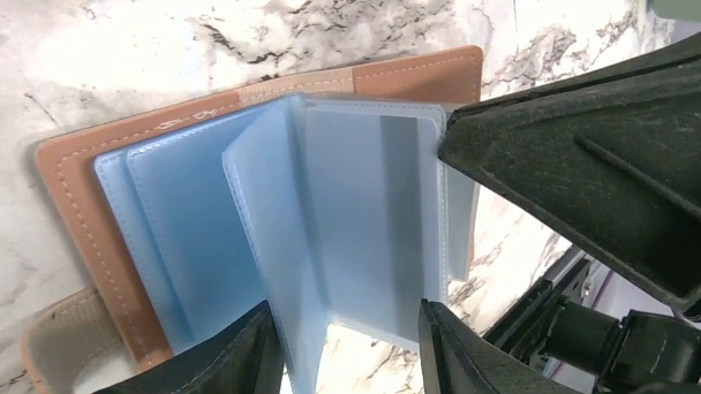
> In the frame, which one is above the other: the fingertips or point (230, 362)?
In the frame, the fingertips are above point (230, 362).
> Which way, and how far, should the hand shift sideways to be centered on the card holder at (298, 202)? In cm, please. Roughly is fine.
The left/right gap between the gripper fingers and the card holder at (298, 202) measures 2 cm left.
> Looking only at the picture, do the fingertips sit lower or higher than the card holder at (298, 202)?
In the picture, the fingertips appear lower than the card holder at (298, 202).
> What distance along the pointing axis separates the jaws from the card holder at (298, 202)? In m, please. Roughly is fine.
The card holder at (298, 202) lies ahead of the gripper tips, along the gripper axis, by 0.03 m.
